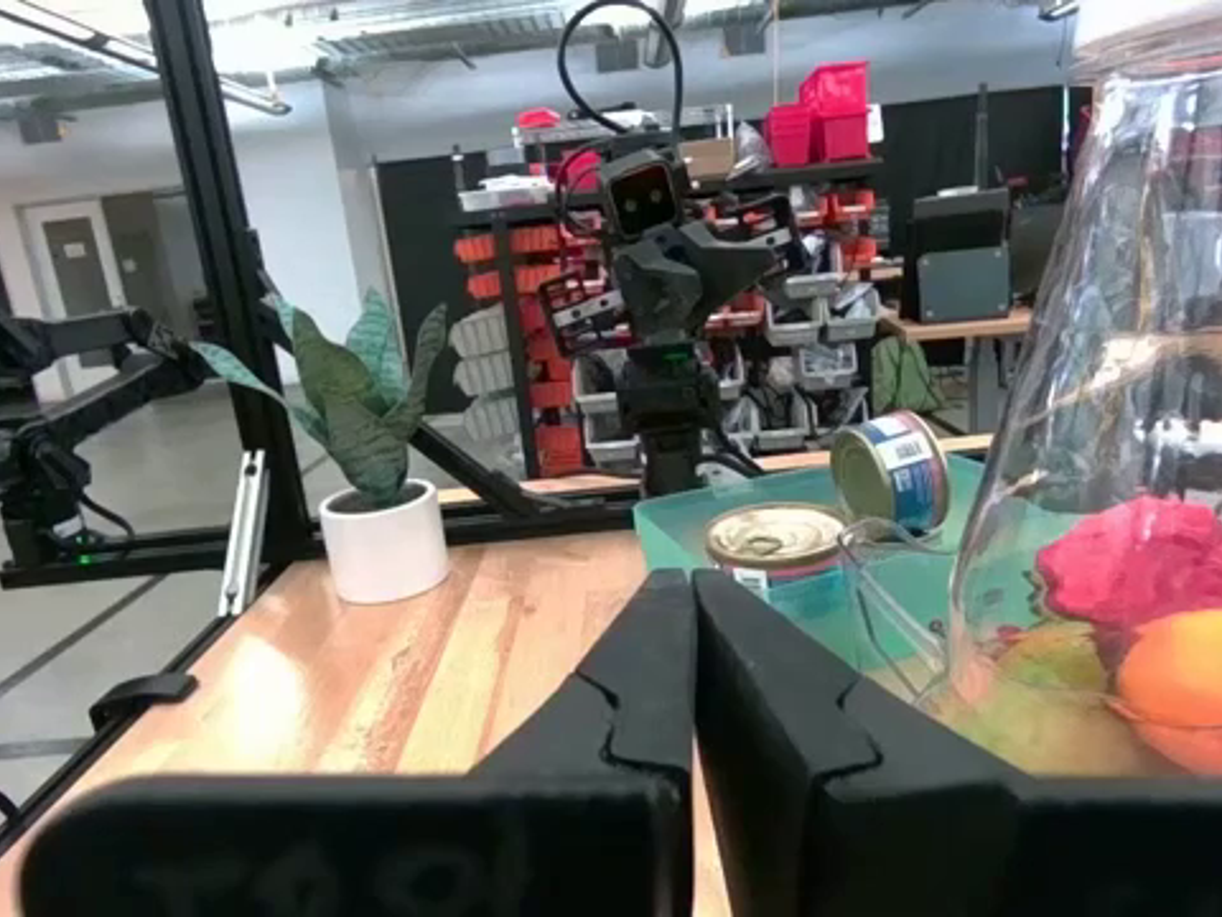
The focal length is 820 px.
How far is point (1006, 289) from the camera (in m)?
2.177
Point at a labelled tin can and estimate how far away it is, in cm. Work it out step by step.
Location: (892, 482)
Edges: (873, 421), (909, 530)
Size in pixels = √((909 − 873)² + (530 − 421)²) = 115 px
True size ≈ 7.2 cm
Depth = focal length × true size / size in pixels = 820 × 7.2 / 115 = 51.3 cm
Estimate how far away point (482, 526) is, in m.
0.748
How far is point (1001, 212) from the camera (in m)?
2.204
